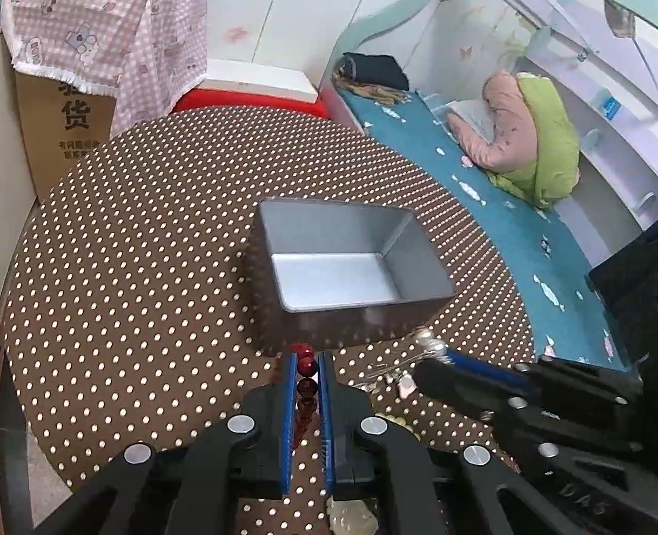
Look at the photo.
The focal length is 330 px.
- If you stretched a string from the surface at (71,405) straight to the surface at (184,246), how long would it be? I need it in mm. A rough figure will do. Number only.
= 162
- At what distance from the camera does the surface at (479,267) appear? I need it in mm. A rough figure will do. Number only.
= 409
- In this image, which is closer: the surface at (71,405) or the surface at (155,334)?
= surface at (71,405)
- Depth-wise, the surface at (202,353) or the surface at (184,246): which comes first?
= surface at (202,353)
